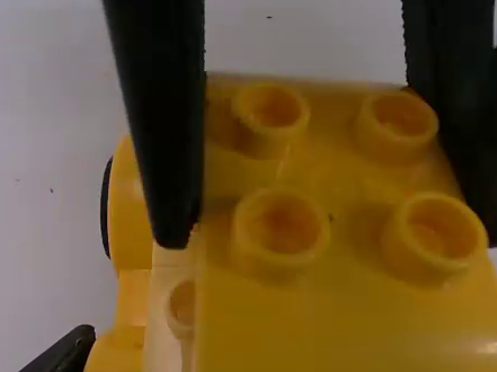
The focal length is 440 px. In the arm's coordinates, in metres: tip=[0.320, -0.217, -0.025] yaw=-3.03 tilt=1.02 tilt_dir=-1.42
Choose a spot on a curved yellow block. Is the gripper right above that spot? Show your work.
Curved yellow block: pixel (347, 334)
Where the gripper would land: (236, 352)
Gap right in the picture: about 0.014 m
Gap up in the picture: about -0.010 m (measured parallel to the ground, though from here the point appears above the landing spot)
Picture right, in the arm's axes = (cos(yaw), sin(yaw)) = (cos(-3.03), sin(-3.03)) = (-0.994, -0.111)
Picture up, in the arm's axes = (-sin(yaw), cos(yaw)) = (0.111, -0.994)
Move = gap right * picture right + gap up * picture up = 0.014 * (-0.994, -0.111) + (-0.010) * (0.111, -0.994) = (-0.015, 0.008) m
Goal = tip + move = (0.320, -0.217) + (-0.015, 0.008) = (0.305, -0.209) m
Distance to move = sqrt((-0.015)^2 + 0.008^2) = 0.017 m
Lined up (within 0.02 m)? 0.017 < 0.02, so yes
